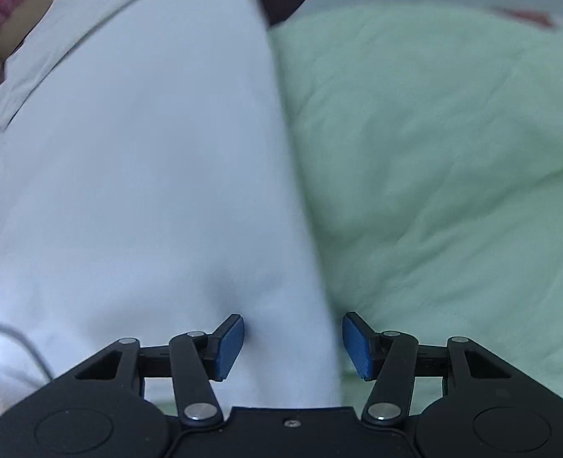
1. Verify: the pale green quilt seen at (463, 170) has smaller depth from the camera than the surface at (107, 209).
Yep.
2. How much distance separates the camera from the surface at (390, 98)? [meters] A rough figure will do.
Maybe 0.15 meters.
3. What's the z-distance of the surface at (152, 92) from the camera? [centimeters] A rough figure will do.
Estimated at 21 centimeters.
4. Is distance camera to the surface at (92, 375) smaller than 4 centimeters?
Nope.
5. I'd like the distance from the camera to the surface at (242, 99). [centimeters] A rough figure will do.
That's 18 centimeters.
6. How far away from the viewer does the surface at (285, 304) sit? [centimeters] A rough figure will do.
Maybe 15 centimeters.
